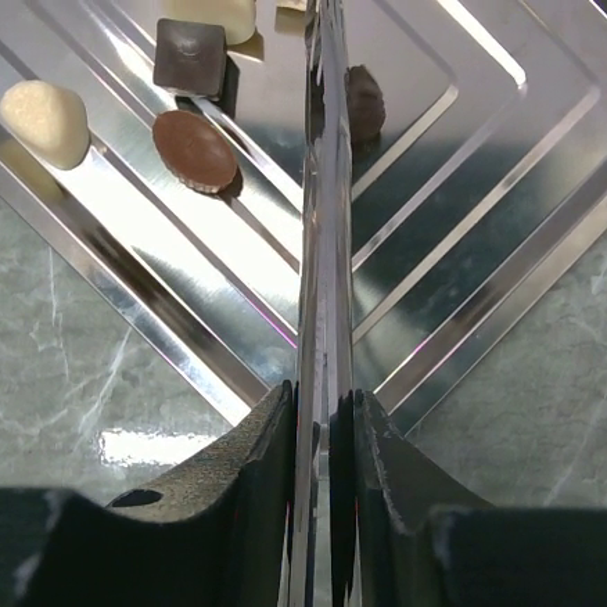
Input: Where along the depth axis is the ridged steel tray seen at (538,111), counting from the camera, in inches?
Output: Its depth is about 9.3 inches.
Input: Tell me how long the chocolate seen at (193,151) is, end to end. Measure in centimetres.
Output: My estimate is 3.7 centimetres.
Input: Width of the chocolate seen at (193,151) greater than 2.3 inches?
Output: No.
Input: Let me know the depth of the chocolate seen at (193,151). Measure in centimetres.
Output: About 21.5 centimetres from the camera.
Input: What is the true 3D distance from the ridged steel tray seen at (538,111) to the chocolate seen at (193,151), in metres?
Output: It's about 0.149 metres.
